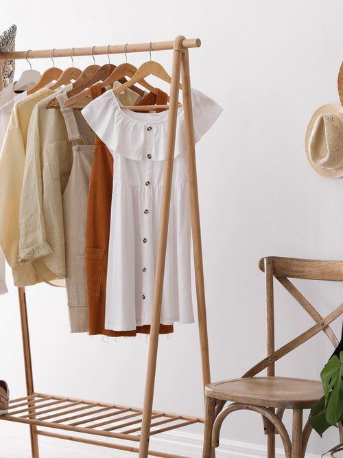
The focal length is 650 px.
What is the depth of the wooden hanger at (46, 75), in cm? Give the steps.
Edges: (56, 49), (32, 93)
Real size ≈ 19.4 cm
Size in the image = sqrt((56 - 32)^2 + (93 - 49)^2) = 50 px
Distance from the camera = focal length * real size / size in the image = 650 * 19.4 / 50 = 252.2 cm
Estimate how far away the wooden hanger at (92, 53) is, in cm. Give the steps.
Edges: (46, 107), (113, 65)
Real size ≈ 28.4 cm
Size in the image = sqrt((113 - 46)^2 + (107 - 65)^2) = 79 px
Distance from the camera = focal length * real size / size in the image = 650 * 28.4 / 79 = 233.7 cm
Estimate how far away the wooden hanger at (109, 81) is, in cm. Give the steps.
Edges: (63, 105), (134, 66)
Real size ≈ 28.7 cm
Size in the image = sqrt((134 - 63)^2 + (105 - 66)^2) = 81 px
Distance from the camera = focal length * real size / size in the image = 650 * 28.7 / 81 = 230.3 cm
